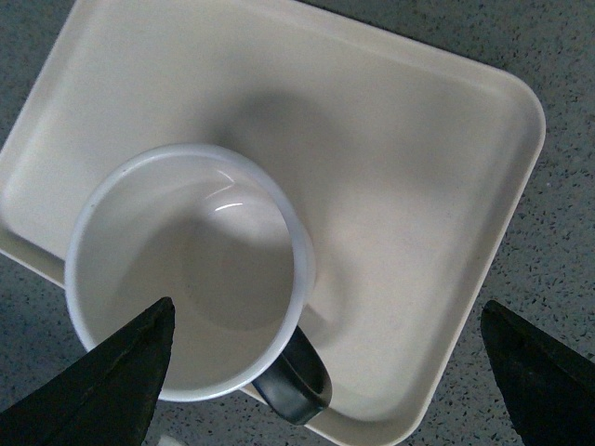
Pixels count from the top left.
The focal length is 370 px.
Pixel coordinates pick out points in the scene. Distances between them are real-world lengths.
1. What distance is there between point (377, 314) and point (291, 94)? Tell me briefly.
14.2 centimetres
2. Need depth of point (291, 94) from the camera. Tell me briefly.
22.9 centimetres.
3. how far away is point (435, 47) from the camera in this shot
Tell me briefly.
About 21.1 centimetres.
4. What's the depth to point (375, 108)? Tell me briefly.
Roughly 22.1 centimetres from the viewpoint.
